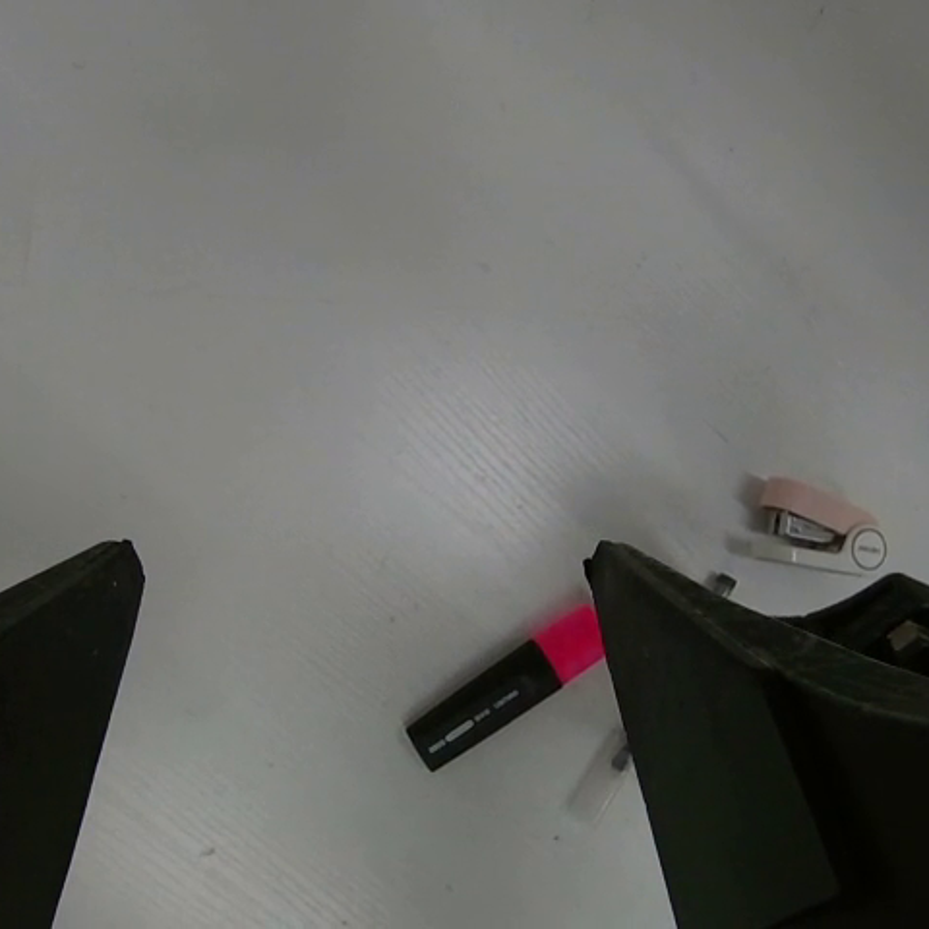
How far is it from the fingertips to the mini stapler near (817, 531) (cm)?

Estimated at 31.1 cm.

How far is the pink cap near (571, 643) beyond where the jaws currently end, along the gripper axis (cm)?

7.9 cm ahead.

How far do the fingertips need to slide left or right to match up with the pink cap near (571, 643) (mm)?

Approximately 89 mm to the right.

